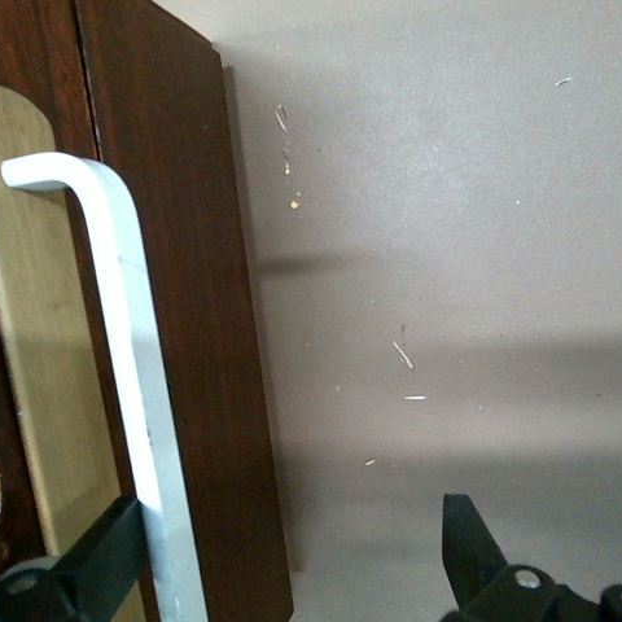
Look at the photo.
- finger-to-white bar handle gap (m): 0.107
